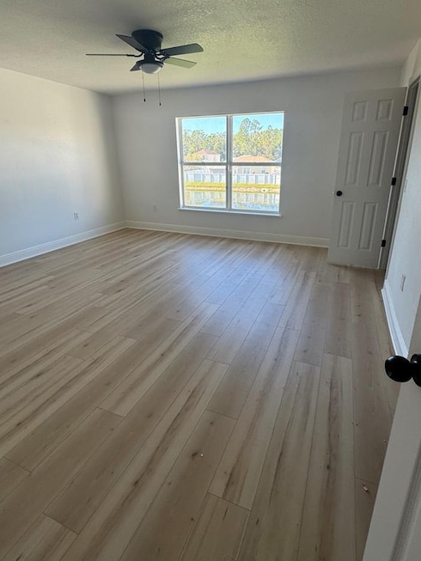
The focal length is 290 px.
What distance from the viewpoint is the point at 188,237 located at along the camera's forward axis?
518cm

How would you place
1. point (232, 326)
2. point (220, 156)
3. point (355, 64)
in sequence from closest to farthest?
point (232, 326)
point (355, 64)
point (220, 156)

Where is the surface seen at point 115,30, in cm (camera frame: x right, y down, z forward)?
(-84, -221, 235)

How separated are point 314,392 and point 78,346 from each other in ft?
5.61

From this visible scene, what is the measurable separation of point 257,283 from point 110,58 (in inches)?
120

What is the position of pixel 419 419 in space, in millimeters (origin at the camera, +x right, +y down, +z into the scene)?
(467, 304, 661)

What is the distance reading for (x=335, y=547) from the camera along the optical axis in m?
1.15

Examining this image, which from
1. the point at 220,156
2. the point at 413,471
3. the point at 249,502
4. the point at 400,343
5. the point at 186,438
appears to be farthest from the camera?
the point at 220,156

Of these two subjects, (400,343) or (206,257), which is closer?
(400,343)

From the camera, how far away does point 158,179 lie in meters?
5.35

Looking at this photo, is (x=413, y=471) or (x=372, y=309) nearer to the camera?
(x=413, y=471)

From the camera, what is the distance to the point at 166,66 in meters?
3.31

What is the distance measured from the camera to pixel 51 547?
1.20 meters

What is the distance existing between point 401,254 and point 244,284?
1556 mm

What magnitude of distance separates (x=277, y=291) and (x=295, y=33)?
8.11 ft

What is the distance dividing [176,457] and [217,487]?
239 millimetres

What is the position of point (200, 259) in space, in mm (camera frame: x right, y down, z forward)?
(-132, -323, 4090)

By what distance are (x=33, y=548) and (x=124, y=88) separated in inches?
210

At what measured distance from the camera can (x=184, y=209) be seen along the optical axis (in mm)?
5317

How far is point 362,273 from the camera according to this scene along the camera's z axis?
138 inches

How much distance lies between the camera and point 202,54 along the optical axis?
2.95m

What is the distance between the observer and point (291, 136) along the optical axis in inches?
161
